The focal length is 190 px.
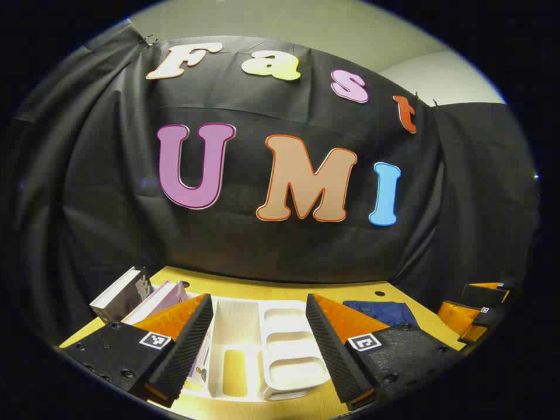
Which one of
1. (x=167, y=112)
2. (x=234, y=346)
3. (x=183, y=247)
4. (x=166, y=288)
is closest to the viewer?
(x=166, y=288)

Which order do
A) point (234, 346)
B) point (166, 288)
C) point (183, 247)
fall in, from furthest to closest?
1. point (183, 247)
2. point (234, 346)
3. point (166, 288)

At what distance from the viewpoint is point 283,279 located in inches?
28.62

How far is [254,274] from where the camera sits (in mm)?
709

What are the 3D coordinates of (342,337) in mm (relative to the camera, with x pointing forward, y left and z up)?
(73, -35, -75)

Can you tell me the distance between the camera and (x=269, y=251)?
2.179 feet

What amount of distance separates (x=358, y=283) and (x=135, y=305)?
884 mm

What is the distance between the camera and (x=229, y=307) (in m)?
0.30

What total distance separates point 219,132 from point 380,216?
0.69m

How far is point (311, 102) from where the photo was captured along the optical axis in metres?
0.52

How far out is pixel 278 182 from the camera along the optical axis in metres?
0.57

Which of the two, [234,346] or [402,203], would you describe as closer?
[234,346]

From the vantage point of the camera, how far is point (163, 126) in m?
0.47

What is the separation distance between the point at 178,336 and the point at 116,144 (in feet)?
2.36

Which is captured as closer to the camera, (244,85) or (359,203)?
(244,85)

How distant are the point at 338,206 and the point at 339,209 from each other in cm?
1.0

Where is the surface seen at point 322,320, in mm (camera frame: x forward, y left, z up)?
(96, -29, -78)

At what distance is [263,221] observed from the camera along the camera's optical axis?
24.11 inches

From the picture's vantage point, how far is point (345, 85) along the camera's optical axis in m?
0.54

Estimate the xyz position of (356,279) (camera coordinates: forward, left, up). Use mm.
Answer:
(760, -361, -357)

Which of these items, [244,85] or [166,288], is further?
[244,85]

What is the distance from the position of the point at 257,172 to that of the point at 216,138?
0.17 m

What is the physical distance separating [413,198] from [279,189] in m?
0.62
